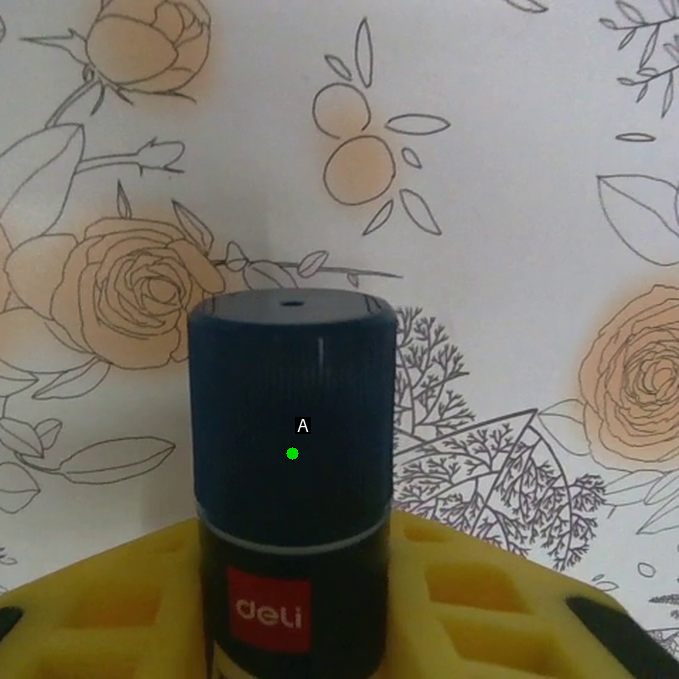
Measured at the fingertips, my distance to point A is 0.042 m.
